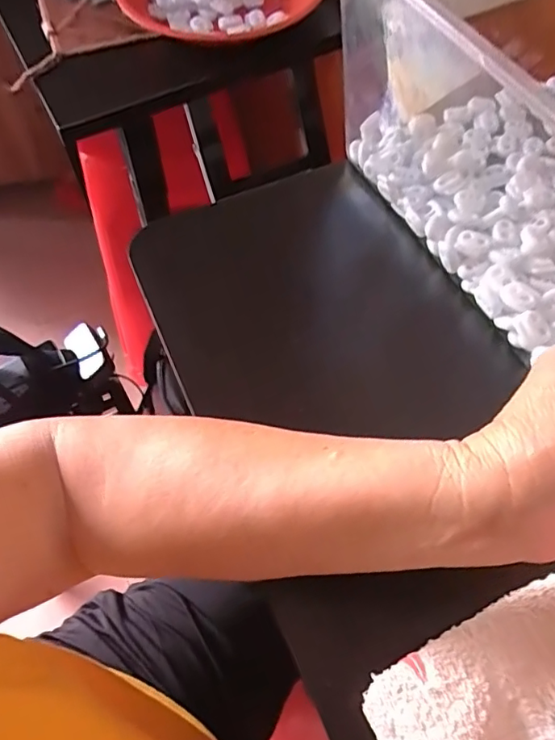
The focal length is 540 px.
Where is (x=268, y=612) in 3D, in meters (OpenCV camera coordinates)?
(-0.008, 0.208, 0.432)

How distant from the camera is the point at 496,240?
15.96 inches

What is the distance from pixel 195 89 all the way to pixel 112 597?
467 millimetres

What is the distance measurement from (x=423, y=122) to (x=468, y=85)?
0.055m

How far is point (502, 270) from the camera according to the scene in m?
0.379

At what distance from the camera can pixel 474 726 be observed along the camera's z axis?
219mm

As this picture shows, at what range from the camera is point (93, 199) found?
3.209 ft

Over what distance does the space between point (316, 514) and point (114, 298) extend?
1.007m

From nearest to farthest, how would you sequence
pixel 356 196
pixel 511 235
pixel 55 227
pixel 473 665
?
pixel 473 665 → pixel 511 235 → pixel 356 196 → pixel 55 227

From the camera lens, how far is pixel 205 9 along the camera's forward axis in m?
0.582

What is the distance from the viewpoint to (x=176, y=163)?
0.866 metres

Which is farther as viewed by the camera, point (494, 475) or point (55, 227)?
point (55, 227)

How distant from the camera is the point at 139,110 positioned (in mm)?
539

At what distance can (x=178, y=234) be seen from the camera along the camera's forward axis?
0.455m

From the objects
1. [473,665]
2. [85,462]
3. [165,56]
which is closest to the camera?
[473,665]

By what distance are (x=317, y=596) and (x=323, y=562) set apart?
0.212 m

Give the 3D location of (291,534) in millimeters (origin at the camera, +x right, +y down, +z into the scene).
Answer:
(6, 76, 239)

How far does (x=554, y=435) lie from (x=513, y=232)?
23.4 centimetres

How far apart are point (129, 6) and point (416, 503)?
59.1 cm

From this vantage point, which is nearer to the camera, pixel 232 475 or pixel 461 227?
pixel 232 475

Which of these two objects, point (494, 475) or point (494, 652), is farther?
point (494, 652)

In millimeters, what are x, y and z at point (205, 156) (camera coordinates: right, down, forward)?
(-92, -253, 727)

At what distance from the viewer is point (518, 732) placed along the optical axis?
0.227 m
